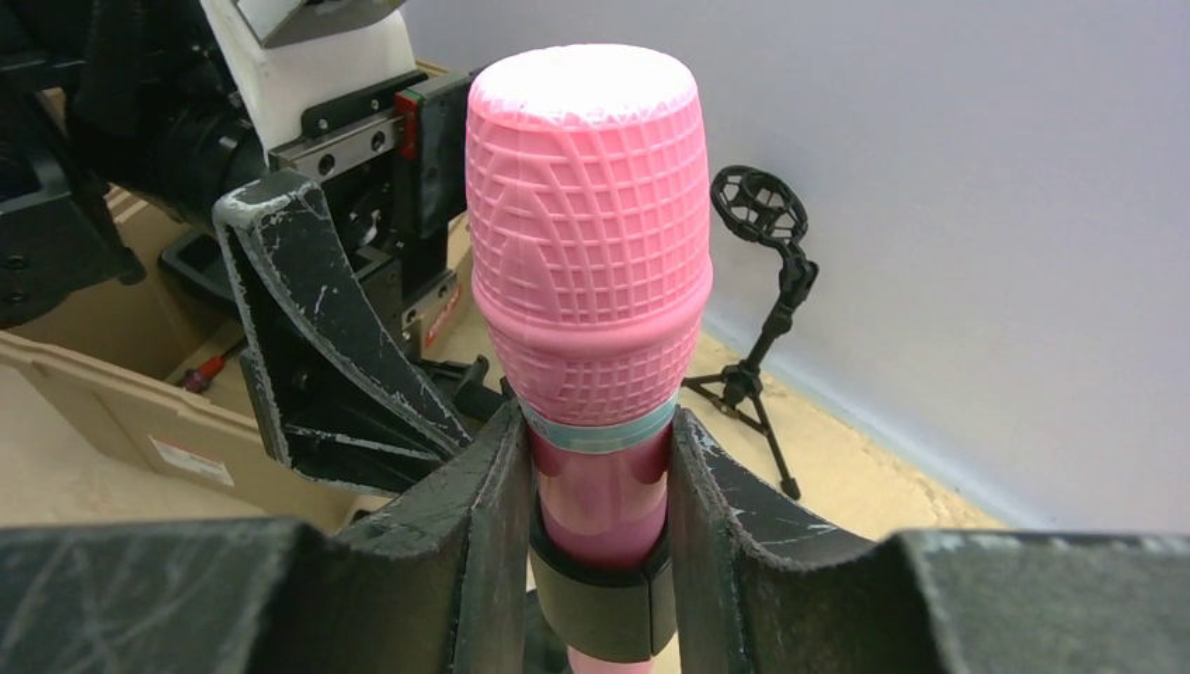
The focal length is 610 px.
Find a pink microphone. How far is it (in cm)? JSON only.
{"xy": [588, 183], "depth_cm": 9.0}
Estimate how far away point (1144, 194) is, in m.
0.434
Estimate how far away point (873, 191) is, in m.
0.542
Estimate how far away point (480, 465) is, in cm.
10.2
